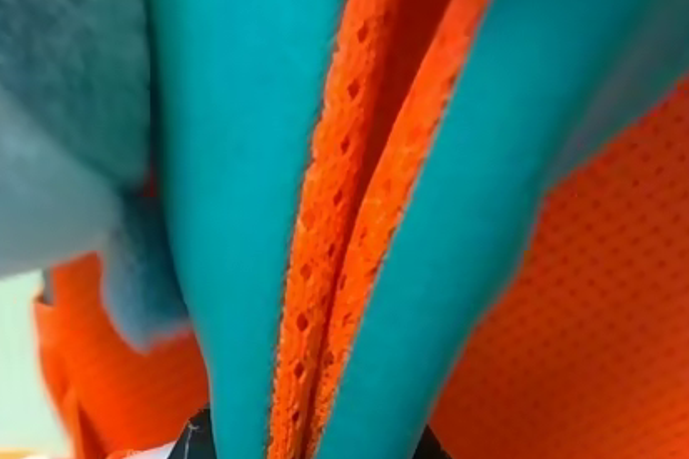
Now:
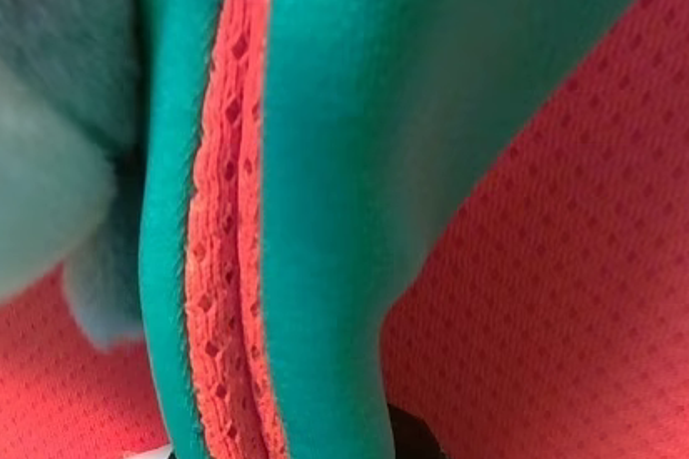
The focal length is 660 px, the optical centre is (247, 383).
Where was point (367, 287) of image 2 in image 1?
moved
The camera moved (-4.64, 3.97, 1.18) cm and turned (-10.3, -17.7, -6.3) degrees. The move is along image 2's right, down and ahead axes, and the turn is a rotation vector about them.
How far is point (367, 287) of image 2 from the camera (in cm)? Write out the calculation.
Match in image 1: it moved, so can't triangulate
Estimated depth ≈ 6.2 cm
